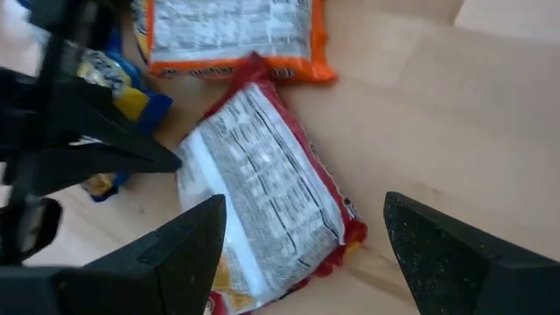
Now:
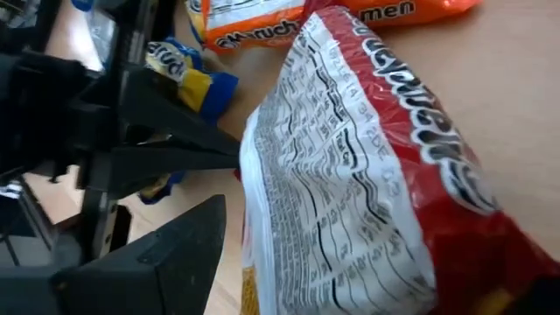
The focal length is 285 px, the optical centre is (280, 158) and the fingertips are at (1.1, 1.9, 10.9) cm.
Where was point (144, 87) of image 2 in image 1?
[78, 99]
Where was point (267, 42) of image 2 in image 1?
[197, 76]
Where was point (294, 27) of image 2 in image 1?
[218, 72]
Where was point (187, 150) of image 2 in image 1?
[123, 156]
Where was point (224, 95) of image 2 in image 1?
[160, 111]
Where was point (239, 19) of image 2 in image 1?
[177, 59]
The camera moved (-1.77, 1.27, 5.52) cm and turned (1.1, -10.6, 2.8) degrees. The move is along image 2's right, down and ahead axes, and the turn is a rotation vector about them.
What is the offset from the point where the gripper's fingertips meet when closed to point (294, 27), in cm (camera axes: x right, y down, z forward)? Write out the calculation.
In image 1: (218, 72)
Lens distortion: small
Without the rotation = (218, 72) rotated by (-1.1, 10.6, -2.8) degrees = (268, 82)
Parallax in y = 82 - 27 = 55 px
Pixels from centre = 82 - 158 = -76 px
Depth = (focal length * move down - pixels from centre * move ahead) / parallax = (285 * 1.27 - (-76) * 5.52) / 55 = (361.95 - (-419.52)) / 55 = 781.47 / 55 = 14.2 cm
Right of the camera = (x - centre x) * depth / focal length = (294 - 280) * 14.2 / 285 = 0.7 cm
Down from the camera = (y - centre y) * depth / focal length = (27 - 158) * 14.2 / 285 = -6.5 cm
From the fingertips = (right, down, depth) - fingertips = (0.7, -6.5, 14.2) - (1.1, 1.9, 10.9) = (-0.4, -8.4, 3.3) cm
Would the fingertips close on that exact spot? no
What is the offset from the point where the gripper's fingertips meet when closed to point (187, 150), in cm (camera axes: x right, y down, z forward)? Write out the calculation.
In image 1: (123, 156)
Lens distortion: small
Without the rotation = (123, 156) rotated by (-1.1, 10.6, -2.8) degrees = (186, 167)
Parallax in y = 167 - 150 = 17 px
Pixels from centre = 167 - 158 = 9 px
Depth = (focal length * move down - pixels from centre * move ahead) / parallax = (285 * 1.27 - 9 * 5.52) / 17 = (361.95 - 49.68) / 17 = 312.27 / 17 = 18.4 cm
Right of the camera = (x - centre x) * depth / focal length = (187 - 280) * 18.4 / 285 = -6.0 cm
Down from the camera = (y - centre y) * depth / focal length = (150 - 158) * 18.4 / 285 = -0.5 cm
From the fingertips = (right, down, depth) - fingertips = (-6.0, -0.5, 18.4) - (1.1, 1.9, 10.9) = (-7.1, -2.4, 7.5) cm
Would the fingertips close on that exact spot? no
